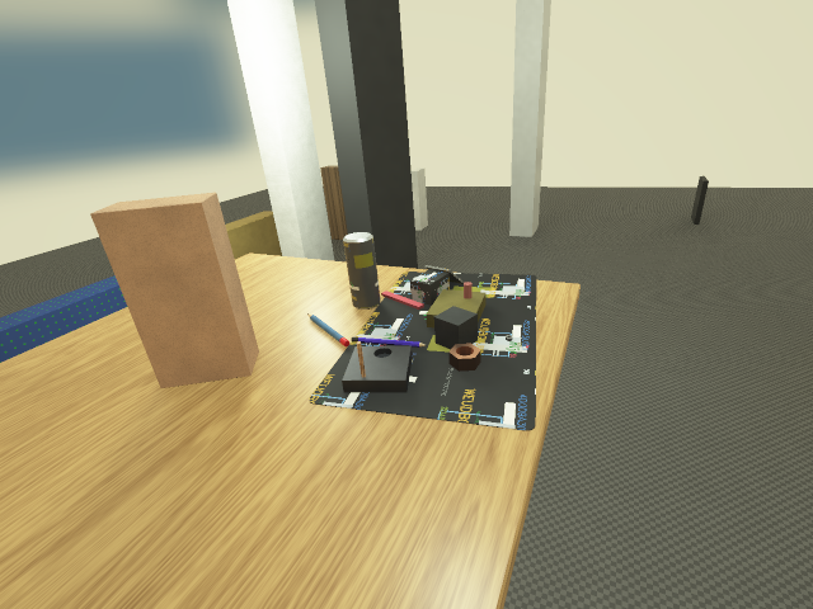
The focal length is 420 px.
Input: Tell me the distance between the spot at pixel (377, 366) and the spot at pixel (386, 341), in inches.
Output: 3.4
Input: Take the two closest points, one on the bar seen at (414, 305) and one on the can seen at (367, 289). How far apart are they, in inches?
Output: 0.7
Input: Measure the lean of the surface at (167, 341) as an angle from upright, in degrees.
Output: 0
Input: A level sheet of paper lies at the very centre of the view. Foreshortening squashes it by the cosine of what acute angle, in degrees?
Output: 65
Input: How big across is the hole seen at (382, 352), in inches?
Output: 1.0
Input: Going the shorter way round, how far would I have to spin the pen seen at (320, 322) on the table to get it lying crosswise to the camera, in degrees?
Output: 53
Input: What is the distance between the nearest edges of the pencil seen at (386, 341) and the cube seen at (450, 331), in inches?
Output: 0.7
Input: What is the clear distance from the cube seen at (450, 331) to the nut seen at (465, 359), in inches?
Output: 0.3
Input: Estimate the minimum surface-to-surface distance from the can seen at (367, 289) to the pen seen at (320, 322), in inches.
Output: 2.8
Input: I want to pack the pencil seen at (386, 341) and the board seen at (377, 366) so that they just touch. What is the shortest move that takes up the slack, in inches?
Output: 0.9
